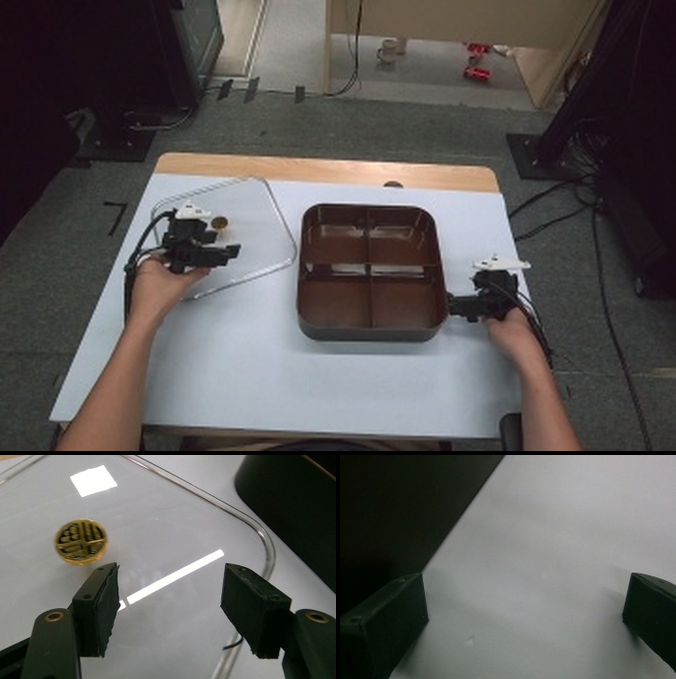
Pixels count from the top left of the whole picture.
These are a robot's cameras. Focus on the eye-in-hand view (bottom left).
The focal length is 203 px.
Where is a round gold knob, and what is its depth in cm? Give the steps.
Location: (81, 542)
Edges: (55, 542), (106, 542)
Size in the image = 106 - 55 = 51 px
Physical size ~ 3.4 cm
Distance = focal length * physical size / size in the image = 203 * 3.4 / 51 = 13.5 cm
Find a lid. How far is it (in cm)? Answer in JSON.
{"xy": [179, 515], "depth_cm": 19.4}
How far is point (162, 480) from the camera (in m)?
0.215
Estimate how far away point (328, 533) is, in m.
0.151
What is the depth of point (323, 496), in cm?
14.4
